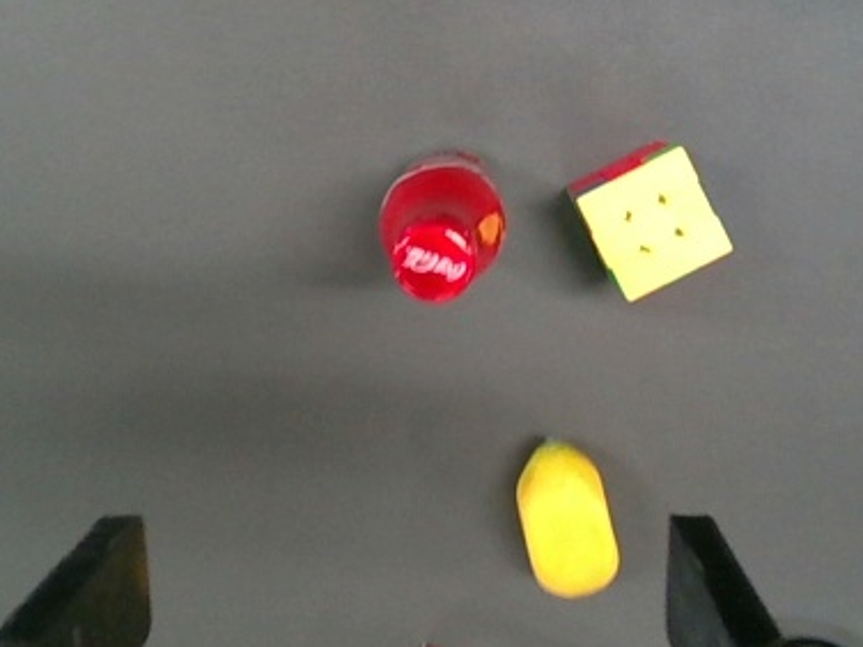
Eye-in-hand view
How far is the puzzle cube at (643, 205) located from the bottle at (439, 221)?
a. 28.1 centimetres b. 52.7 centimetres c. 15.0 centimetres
c. 15.0 centimetres
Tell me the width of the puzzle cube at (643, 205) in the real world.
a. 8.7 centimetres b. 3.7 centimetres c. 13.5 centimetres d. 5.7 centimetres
d. 5.7 centimetres
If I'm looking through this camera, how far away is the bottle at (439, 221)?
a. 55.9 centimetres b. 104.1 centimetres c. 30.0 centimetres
c. 30.0 centimetres
